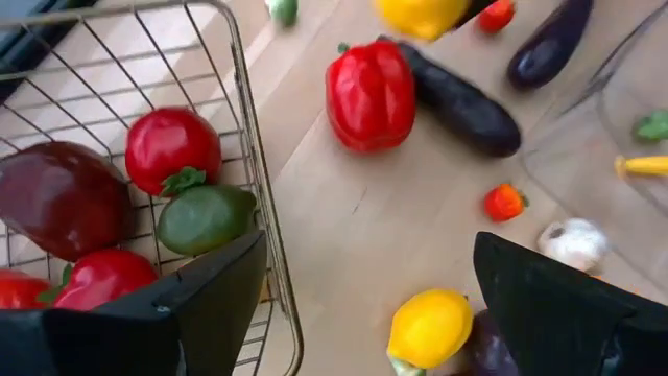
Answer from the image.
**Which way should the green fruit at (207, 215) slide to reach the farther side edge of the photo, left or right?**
right

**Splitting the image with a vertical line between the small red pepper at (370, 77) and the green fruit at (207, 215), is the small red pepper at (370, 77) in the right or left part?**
right

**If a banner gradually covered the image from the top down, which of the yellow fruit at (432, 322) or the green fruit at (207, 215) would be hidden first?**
the green fruit

